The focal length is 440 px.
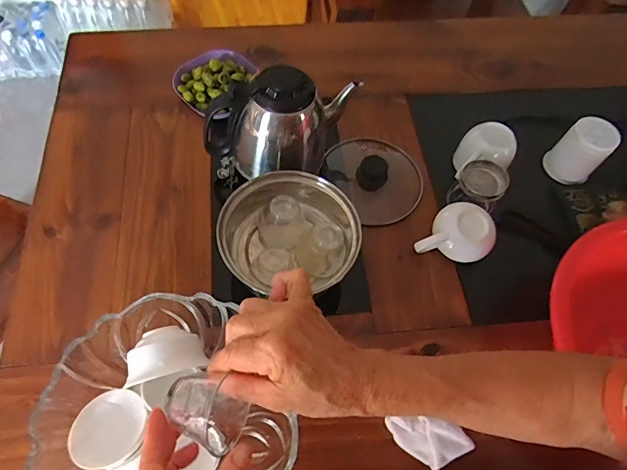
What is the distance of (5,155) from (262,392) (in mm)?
1586

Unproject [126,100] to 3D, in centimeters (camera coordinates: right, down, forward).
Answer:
(-30.3, -21.8, 68.9)

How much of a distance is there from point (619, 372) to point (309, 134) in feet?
1.376

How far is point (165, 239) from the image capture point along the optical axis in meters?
0.576

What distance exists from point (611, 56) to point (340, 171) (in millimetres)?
572

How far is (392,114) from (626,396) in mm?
511

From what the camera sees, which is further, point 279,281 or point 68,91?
point 68,91

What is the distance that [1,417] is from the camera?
0.458 meters

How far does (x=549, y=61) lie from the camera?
0.845 meters

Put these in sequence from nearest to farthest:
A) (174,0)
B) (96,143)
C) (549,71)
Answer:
(96,143), (549,71), (174,0)

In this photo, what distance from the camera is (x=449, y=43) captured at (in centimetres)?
78.0

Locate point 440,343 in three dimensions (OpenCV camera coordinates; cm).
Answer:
(15.3, 13.2, 53.7)

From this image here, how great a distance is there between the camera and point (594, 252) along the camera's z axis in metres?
0.537

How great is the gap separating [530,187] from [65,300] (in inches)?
26.32

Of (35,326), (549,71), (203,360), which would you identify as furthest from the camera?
(549,71)

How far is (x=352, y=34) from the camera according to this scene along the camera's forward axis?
29.63 inches

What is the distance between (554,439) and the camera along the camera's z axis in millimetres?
324

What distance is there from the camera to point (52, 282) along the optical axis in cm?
53.7

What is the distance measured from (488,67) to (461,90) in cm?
7.0

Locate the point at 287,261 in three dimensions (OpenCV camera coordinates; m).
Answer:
(-0.031, 0.032, 0.511)

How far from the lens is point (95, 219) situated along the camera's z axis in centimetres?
58.2

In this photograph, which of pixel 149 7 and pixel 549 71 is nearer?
pixel 549 71

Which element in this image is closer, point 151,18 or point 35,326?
point 35,326
